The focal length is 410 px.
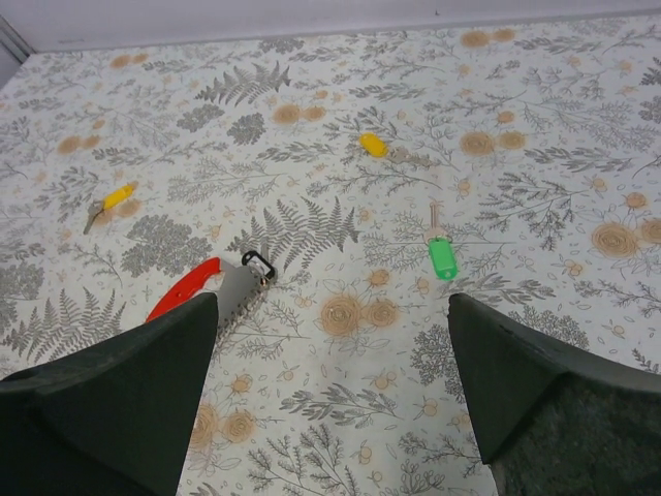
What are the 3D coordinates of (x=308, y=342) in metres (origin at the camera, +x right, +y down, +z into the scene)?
(-0.025, 0.089, 0.399)

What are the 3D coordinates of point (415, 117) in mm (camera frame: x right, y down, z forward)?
(105, -175, 520)

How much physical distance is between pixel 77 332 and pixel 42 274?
0.371ft

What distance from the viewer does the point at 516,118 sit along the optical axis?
48.9 cm

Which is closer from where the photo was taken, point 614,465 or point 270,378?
point 614,465

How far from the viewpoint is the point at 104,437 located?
0.08 m

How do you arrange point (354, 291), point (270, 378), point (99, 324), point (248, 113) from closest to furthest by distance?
point (270, 378) → point (354, 291) → point (99, 324) → point (248, 113)

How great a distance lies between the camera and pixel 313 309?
416 millimetres

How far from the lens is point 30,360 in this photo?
447mm

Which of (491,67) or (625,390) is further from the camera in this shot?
(491,67)

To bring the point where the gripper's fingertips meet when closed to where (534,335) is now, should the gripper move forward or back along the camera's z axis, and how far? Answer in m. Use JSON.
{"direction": "back", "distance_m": 0.047}

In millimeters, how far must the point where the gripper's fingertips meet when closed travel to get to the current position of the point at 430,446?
247

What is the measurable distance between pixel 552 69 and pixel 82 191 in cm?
66.0

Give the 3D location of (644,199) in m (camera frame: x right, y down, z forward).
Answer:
(0.316, -0.054, 0.406)

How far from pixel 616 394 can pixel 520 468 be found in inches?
1.67

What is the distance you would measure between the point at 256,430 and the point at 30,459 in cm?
33.3

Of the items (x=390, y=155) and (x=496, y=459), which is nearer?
(x=496, y=459)

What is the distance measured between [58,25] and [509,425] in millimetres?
987

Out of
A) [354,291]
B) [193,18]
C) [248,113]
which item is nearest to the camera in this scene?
[354,291]

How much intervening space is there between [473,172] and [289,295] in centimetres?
25.0

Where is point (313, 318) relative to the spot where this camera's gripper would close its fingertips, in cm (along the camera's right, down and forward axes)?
(-2.0, 4.8, 26.1)

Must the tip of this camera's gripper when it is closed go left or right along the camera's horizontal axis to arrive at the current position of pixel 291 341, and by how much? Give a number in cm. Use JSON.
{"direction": "left", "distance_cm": 4.1}

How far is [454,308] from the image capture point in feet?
0.47

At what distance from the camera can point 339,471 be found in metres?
0.34

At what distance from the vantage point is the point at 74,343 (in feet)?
1.47

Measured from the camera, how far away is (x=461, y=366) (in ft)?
0.45

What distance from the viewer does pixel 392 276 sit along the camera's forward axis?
0.42 meters
